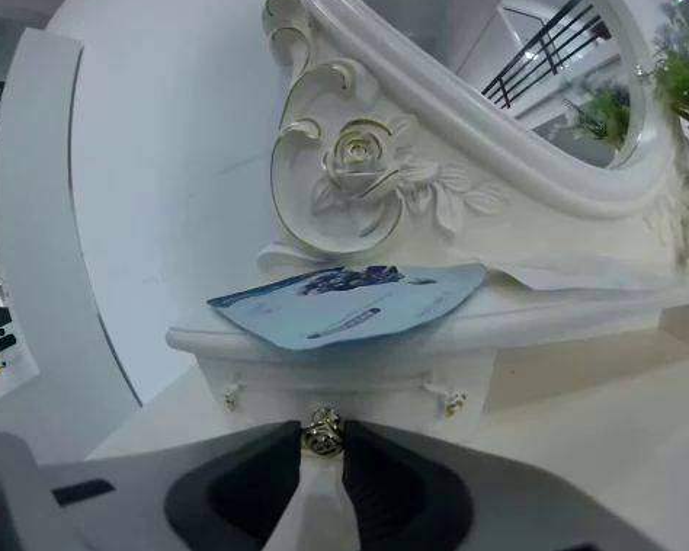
Point (333, 242) vs point (233, 329): is the first one farther from the camera? (yes/no)
yes

The drawer at (346, 391) — depth, in cm?
9.8 cm

From where this photo was taken, how far away is the small brass knob at (320, 432), in cm?
8.8 cm

what is distance of point (484, 212) to the camera
[cm]
18.0 cm

I need to know which of point (385, 170) and point (146, 141) is farther from the camera.
point (146, 141)

camera to point (125, 300) distance pls
[cm]
39.3 cm

What's the depth of point (294, 365) in this frame, in cm?
9.7 cm

